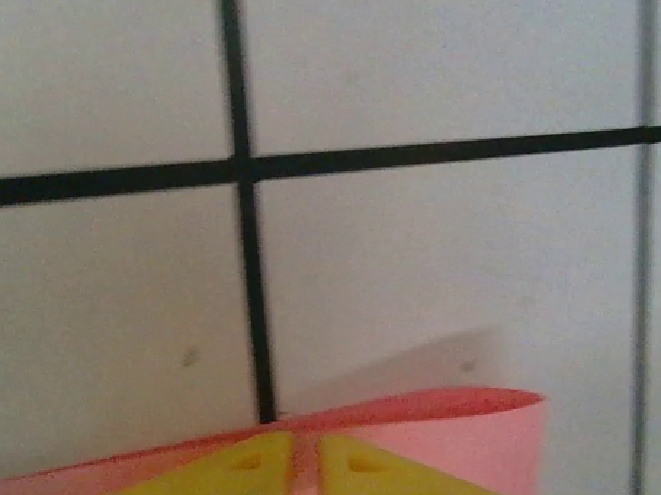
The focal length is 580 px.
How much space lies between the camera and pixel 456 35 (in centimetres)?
10.7

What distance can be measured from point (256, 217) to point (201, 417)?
0.109 ft

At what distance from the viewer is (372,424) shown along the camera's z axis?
0.10 m

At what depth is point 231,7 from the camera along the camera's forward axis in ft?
0.28

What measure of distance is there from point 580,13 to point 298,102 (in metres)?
0.07

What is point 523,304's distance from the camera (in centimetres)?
12.3

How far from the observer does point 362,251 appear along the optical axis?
10.2cm

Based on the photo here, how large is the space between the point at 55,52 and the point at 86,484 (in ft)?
0.20

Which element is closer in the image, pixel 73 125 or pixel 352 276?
pixel 73 125

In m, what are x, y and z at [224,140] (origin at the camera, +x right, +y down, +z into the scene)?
(-0.016, -0.016, 0.087)

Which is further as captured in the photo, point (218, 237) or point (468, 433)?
point (468, 433)

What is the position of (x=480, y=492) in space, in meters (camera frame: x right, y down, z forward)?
(0.018, 0.030, 0.072)

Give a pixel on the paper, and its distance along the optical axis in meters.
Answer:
(474, 430), 0.114 meters

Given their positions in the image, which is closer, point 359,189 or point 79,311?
point 79,311

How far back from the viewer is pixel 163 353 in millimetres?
86

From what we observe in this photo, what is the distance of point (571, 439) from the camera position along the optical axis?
5.36 inches

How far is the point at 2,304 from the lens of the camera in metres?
0.07
